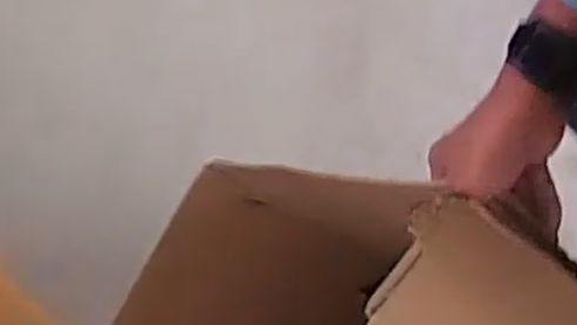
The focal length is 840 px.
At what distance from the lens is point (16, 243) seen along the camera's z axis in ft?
5.726

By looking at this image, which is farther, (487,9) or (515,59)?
(487,9)

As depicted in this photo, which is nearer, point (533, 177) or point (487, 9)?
point (533, 177)

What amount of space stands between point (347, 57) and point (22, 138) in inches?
27.61

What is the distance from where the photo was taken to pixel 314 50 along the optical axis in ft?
5.820

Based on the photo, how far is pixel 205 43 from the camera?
1859mm

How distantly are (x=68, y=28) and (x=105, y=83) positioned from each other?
141 mm

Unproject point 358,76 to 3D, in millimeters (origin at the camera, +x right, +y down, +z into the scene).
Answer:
(145, -177, 1729)

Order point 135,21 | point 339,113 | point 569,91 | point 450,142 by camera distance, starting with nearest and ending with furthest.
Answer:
point 569,91 → point 450,142 → point 339,113 → point 135,21

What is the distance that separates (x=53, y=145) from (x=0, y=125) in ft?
0.368

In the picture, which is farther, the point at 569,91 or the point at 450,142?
the point at 450,142

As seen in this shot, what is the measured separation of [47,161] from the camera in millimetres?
1808

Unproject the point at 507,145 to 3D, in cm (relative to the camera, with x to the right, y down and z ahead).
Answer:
(13.8, -1.1, 52.3)

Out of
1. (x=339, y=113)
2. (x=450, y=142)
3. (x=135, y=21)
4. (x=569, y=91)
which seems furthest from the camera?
(x=135, y=21)

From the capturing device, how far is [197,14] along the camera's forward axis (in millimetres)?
1862

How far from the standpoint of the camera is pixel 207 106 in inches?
67.35

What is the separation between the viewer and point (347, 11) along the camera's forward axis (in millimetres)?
1816

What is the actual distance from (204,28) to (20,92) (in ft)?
1.349

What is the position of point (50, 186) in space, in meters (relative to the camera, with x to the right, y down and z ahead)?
(-0.497, 0.050, 1.797)

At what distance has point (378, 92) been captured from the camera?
169.3 cm

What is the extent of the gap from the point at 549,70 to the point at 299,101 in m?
1.217

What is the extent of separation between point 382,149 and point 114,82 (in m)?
0.629

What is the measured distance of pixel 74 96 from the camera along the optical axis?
183.6 cm
